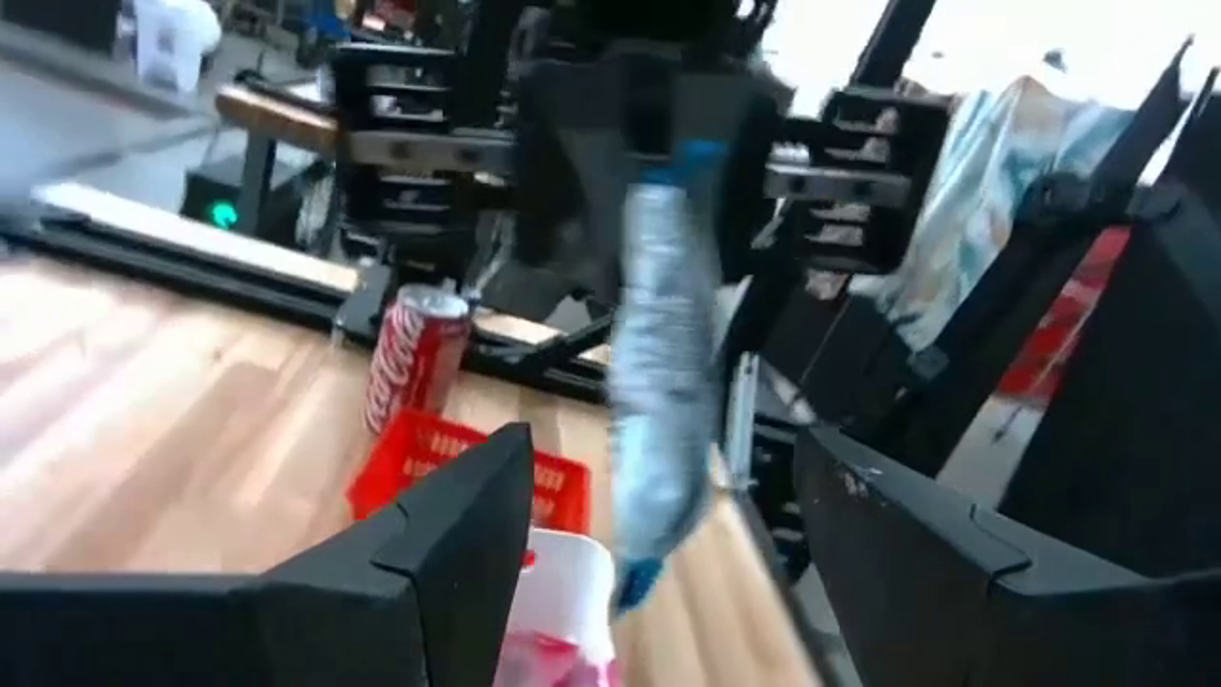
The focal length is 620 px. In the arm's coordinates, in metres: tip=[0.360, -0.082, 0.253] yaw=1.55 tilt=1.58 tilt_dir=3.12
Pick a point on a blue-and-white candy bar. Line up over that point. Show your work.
Blue-and-white candy bar: at (657, 382)
Spot straight below the gripper: below the picture
Offset right in the picture ≈ -0.001 m
Offset up in the picture ≈ 0.029 m
Picture right, in the arm's axes = (cos(yaw), sin(yaw)) = (cos(1.55), sin(1.55)) = (0.021, 1.000)
Picture up, in the arm's axes = (-sin(yaw), cos(yaw)) = (-1.000, 0.021)
Move = offset right · picture right + offset up · picture up = -0.001 · (0.021, 1.000) + 0.029 · (-1.000, 0.021) = (-0.029, 0.000) m
Target = tip + move = (0.360, -0.082) + (-0.029, 0.000) = (0.331, -0.082) m
Length of the move = √((-0.029)² + 0.000²) = 0.029 m
Lined up before the move (within 0.02 m)? 0.029 ≥ 0.02, so no
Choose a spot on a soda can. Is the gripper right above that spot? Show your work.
Soda can: at (409, 348)
Spot straight below the gripper: below the picture
Offset right in the picture ≈ -0.119 m
Offset up in the picture ≈ 0.344 m
Picture right, in the arm's axes = (cos(yaw), sin(yaw)) = (cos(1.55), sin(1.55)) = (0.021, 1.000)
Picture up, in the arm's axes = (-sin(yaw), cos(yaw)) = (-1.000, 0.021)
Move = offset right · picture right + offset up · picture up = -0.119 · (0.021, 1.000) + 0.344 · (-1.000, 0.021) = (-0.346, -0.112) m
Target = tip + move = (0.360, -0.082) + (-0.346, -0.112) = (0.014, -0.194) m
Length of the move = √((-0.346)² + (-0.112)²) = 0.364 m
Lined up (within 0.02 m)? 0.364 ≥ 0.02, so no
